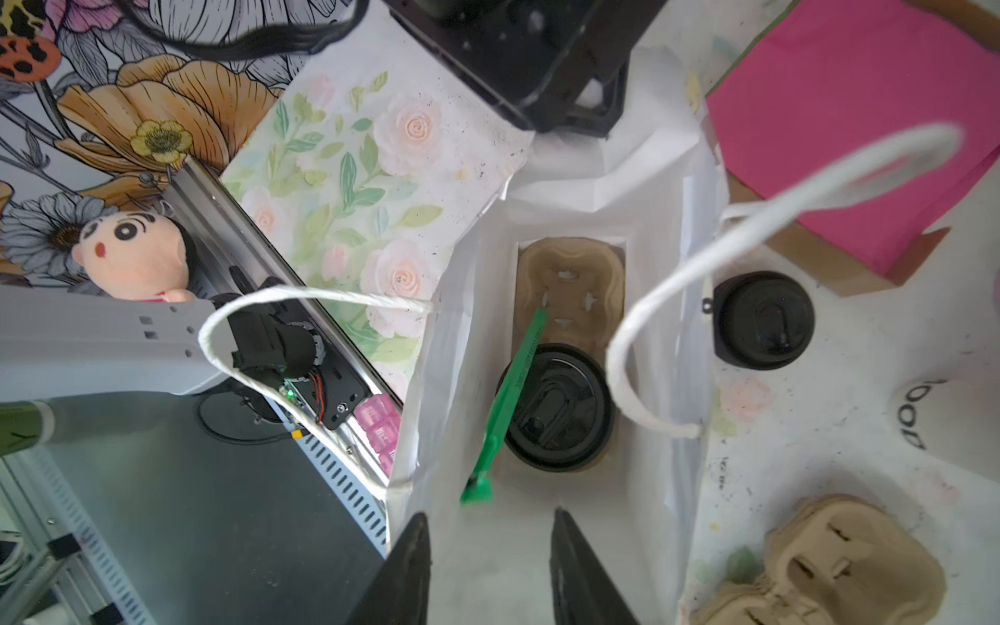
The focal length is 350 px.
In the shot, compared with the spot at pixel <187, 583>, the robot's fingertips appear higher.
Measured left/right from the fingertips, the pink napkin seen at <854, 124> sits 12 in right.
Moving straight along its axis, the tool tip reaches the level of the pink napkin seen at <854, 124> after 11 in.
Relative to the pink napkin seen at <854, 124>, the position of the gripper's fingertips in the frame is lower.
